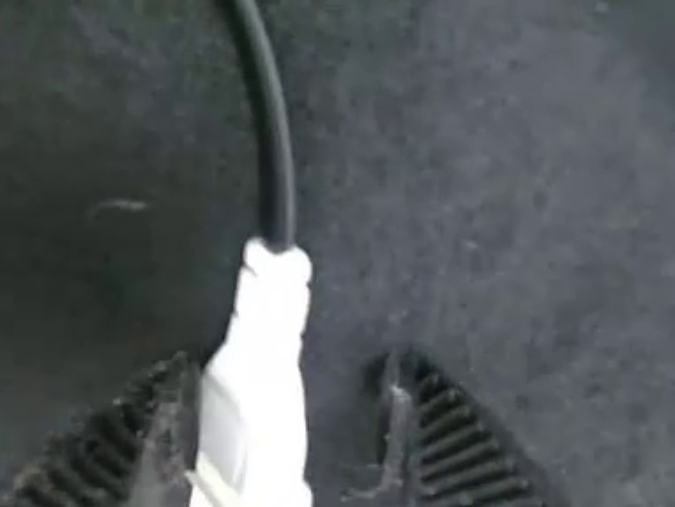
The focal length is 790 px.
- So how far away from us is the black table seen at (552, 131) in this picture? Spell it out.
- ten centimetres
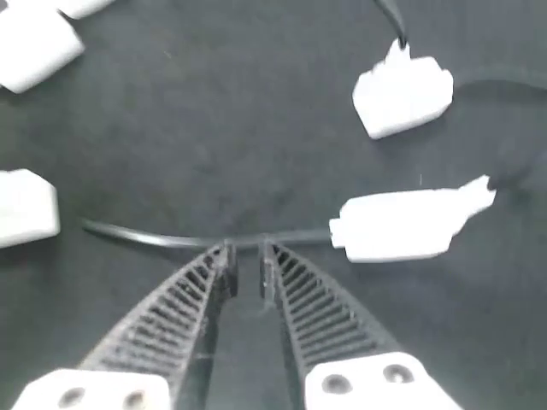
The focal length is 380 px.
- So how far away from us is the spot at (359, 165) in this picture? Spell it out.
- twenty-two centimetres
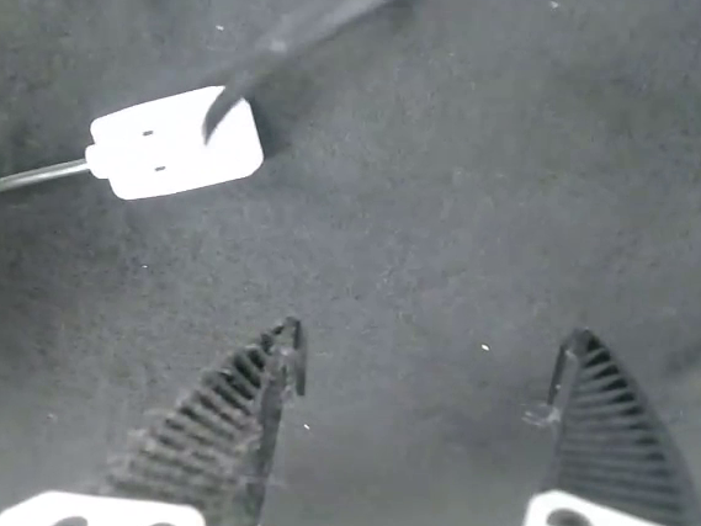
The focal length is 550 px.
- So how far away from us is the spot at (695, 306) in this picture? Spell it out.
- twenty-one centimetres
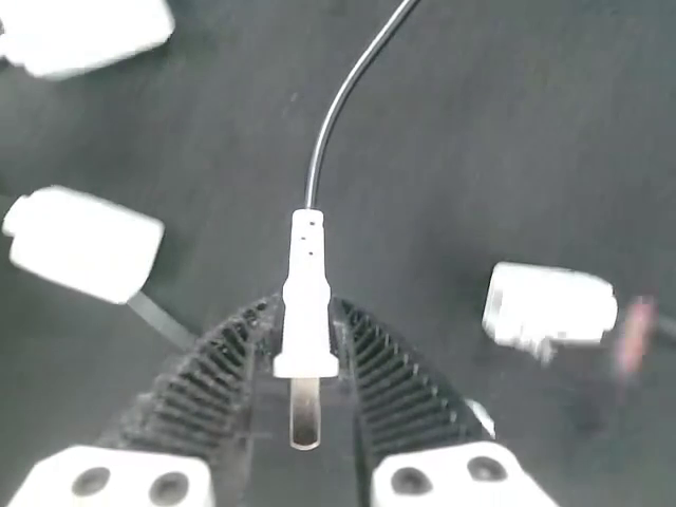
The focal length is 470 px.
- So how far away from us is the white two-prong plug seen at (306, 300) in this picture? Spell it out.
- twelve centimetres
